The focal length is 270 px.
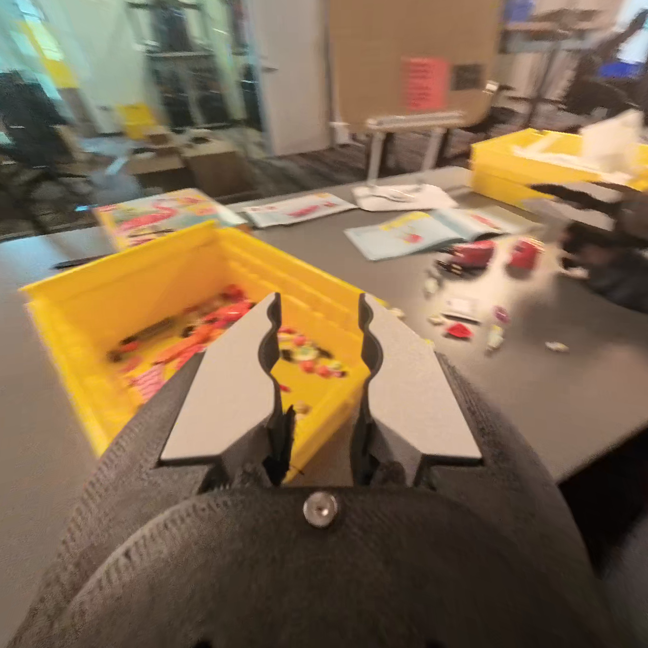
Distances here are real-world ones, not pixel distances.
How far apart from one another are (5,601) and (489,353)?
458 millimetres

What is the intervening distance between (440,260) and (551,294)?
163 millimetres

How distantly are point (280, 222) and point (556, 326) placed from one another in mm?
513

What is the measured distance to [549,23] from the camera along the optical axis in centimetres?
178.4

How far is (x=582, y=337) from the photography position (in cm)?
33.8

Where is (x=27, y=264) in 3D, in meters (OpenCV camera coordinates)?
(-0.541, -0.108, 0.496)

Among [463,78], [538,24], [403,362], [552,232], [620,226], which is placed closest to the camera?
[403,362]

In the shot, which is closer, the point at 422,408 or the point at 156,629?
the point at 156,629

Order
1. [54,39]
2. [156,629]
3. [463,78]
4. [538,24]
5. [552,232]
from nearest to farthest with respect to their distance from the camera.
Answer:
[156,629] → [552,232] → [463,78] → [538,24] → [54,39]

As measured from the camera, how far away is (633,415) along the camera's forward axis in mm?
264

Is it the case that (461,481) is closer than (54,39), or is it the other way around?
(461,481)

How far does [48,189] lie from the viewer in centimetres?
302.8

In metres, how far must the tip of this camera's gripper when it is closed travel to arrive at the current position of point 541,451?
0.248

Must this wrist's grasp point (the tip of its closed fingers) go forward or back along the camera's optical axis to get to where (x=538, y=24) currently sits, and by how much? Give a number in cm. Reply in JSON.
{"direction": "forward", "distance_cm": 156.4}

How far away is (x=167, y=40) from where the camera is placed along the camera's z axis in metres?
3.827

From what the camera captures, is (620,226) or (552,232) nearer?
(620,226)

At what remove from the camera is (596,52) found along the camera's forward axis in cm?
266.7

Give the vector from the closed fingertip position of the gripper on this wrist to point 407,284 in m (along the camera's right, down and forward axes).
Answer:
(0.131, -0.048, 0.276)

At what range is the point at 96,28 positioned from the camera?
3612 millimetres

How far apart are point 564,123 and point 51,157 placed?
225.22 inches

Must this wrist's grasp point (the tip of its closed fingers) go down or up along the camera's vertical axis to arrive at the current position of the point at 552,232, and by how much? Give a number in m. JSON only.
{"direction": "up", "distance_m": 0.114}

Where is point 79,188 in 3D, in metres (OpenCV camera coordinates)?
(-2.769, -1.536, 3.074)

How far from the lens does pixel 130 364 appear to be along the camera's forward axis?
0.317 m

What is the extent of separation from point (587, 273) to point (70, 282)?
66.9 centimetres

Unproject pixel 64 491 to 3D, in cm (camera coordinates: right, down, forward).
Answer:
(-21.6, 14.0, 22.7)

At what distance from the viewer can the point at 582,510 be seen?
27.8 centimetres

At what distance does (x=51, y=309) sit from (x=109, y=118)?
6.052 m
